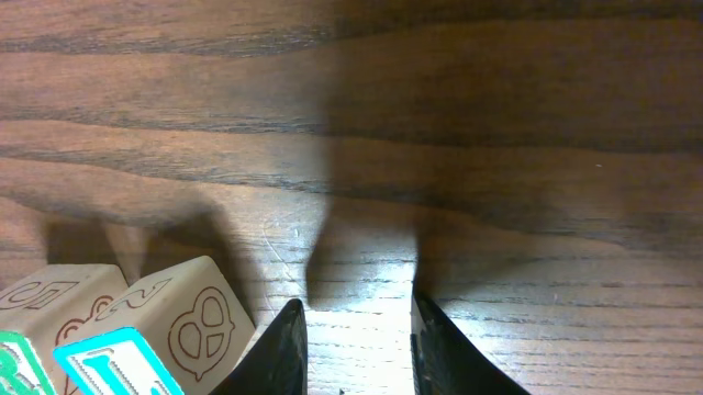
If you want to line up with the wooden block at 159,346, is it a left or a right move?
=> left
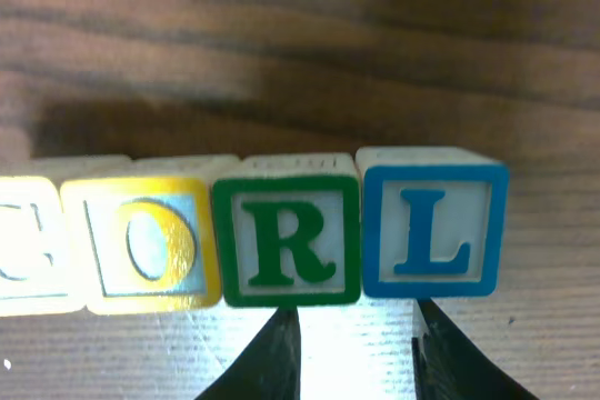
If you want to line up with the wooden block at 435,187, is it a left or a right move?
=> right
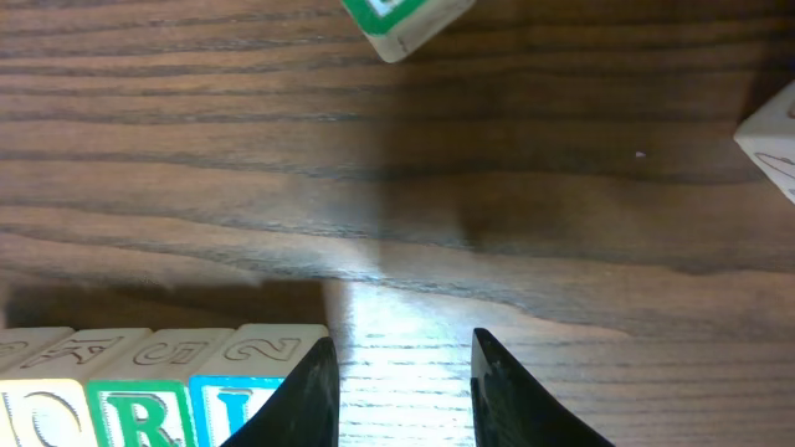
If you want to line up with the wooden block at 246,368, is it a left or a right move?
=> left
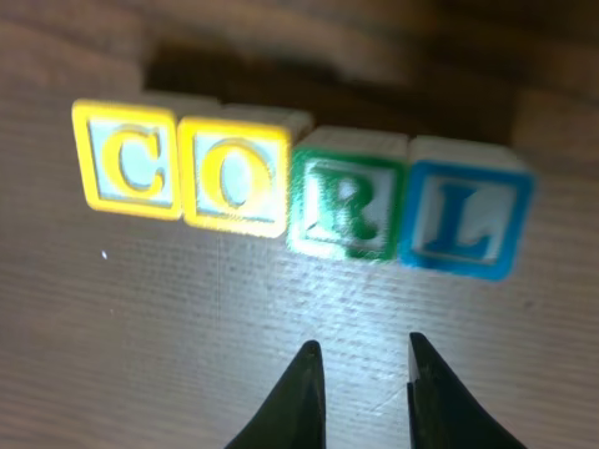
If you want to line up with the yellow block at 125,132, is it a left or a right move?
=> left
